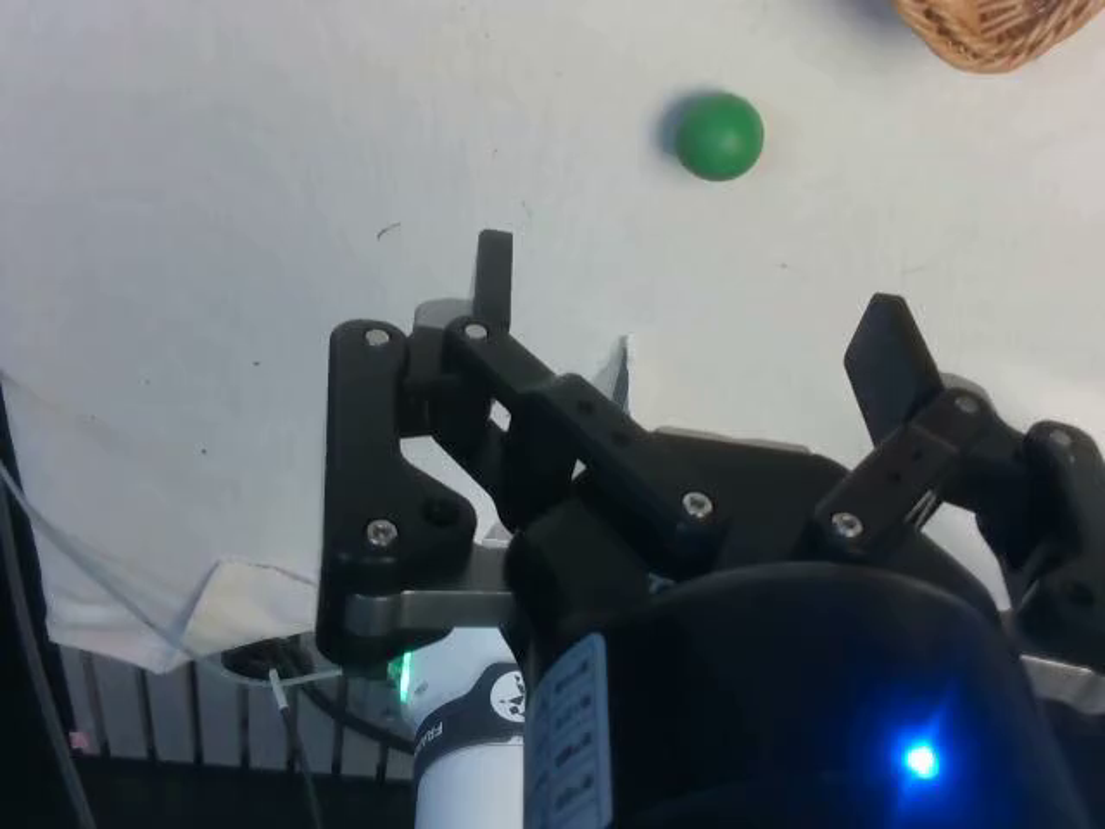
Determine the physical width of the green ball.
1.6 in
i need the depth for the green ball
20.0 in
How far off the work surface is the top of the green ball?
1.6 in
